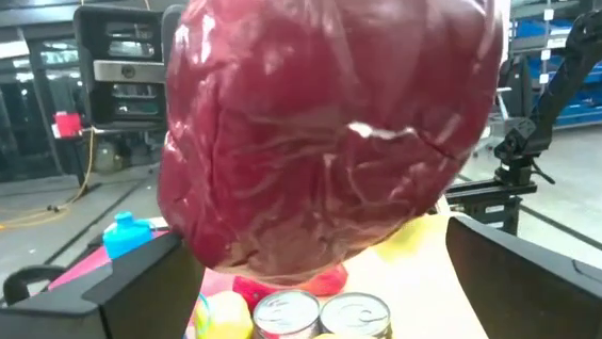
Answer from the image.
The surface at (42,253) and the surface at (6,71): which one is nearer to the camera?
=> surface at (42,253)
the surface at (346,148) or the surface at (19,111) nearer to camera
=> surface at (346,148)
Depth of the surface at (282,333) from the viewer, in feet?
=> 1.3
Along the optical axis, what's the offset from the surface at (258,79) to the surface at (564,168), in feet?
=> 11.0
